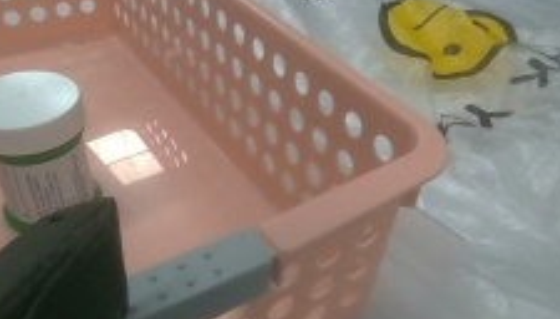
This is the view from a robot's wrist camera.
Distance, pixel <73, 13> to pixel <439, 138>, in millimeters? about 278 millimeters
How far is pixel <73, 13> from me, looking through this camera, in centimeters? about 35.2 centimeters
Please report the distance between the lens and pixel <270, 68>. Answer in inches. about 8.5 inches
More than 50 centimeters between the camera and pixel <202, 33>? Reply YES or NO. NO
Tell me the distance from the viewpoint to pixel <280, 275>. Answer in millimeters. about 121 millimeters
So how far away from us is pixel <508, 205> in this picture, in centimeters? about 25.2 centimeters
